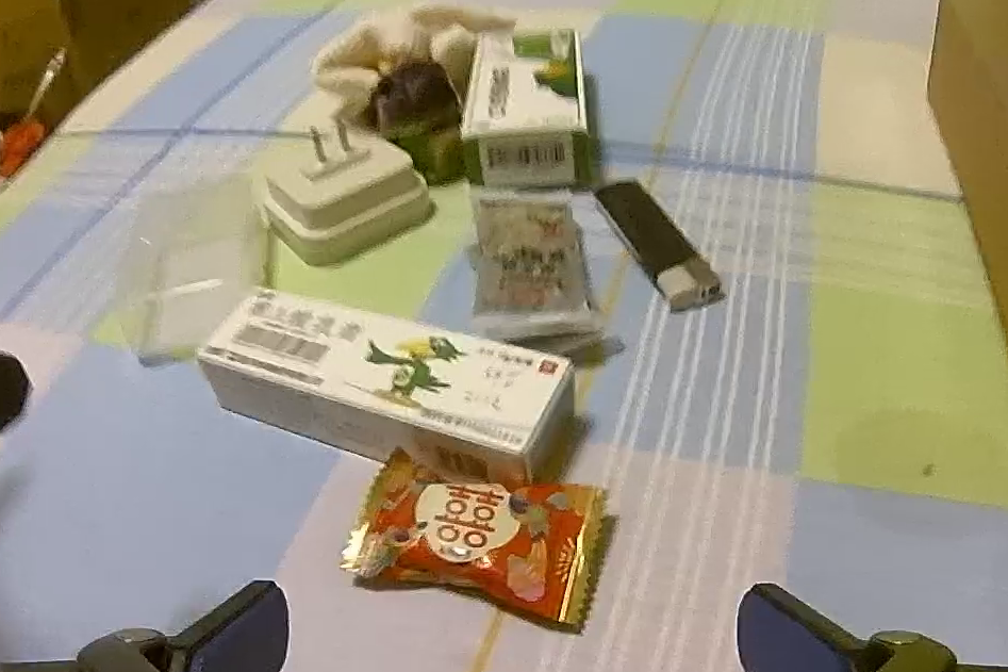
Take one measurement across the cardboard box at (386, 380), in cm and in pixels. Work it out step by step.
True size ≈ 4.5 cm
Edges: (370, 456), (400, 320)
Apparent size = √((400 − 370)² + (456 − 320)²) = 139 px
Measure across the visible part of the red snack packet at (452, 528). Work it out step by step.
True size ≈ 6.8 cm
Edges: (363, 508), (595, 560)
Apparent size = √((595 − 363)² + (560 − 508)²) = 238 px
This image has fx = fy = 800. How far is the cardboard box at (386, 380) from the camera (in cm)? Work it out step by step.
Distance from the camera = focal length × true size / apparent size = 800 × 4.5 / 139 = 25.9 cm
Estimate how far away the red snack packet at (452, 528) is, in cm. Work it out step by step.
Distance from the camera = focal length × true size / apparent size = 800 × 6.8 / 238 = 22.9 cm
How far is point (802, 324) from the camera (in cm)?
28.0
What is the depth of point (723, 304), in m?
0.29
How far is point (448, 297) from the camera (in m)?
0.31
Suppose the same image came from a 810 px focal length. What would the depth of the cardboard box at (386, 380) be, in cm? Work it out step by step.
Distance from the camera = focal length × true size / apparent size = 810 × 4.5 / 139 = 26.2 cm
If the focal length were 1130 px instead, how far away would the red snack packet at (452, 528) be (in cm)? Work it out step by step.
Distance from the camera = focal length × true size / apparent size = 1130 × 6.8 / 238 = 32.3 cm
